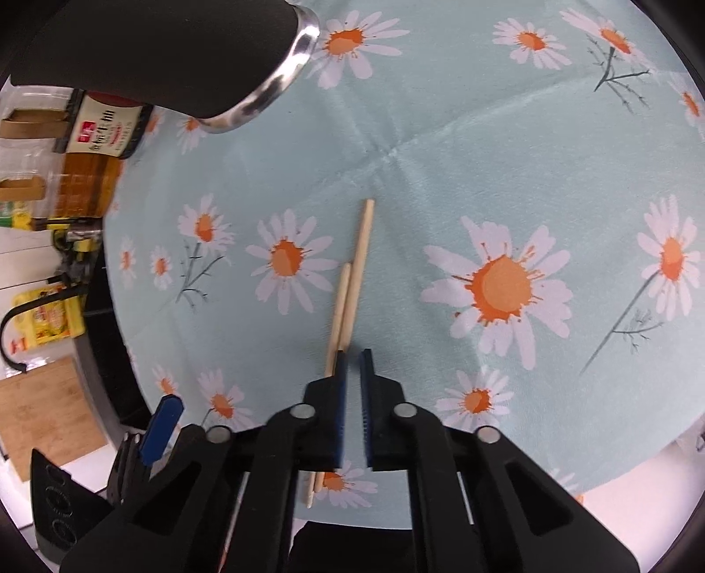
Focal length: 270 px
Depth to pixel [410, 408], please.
0.078 metres
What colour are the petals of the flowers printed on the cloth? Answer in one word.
White
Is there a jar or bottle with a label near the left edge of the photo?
Yes, a container with a label is near the left edge.
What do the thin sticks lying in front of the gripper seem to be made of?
They seem to be made of wood or bamboo.
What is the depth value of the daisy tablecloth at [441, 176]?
0.102 metres
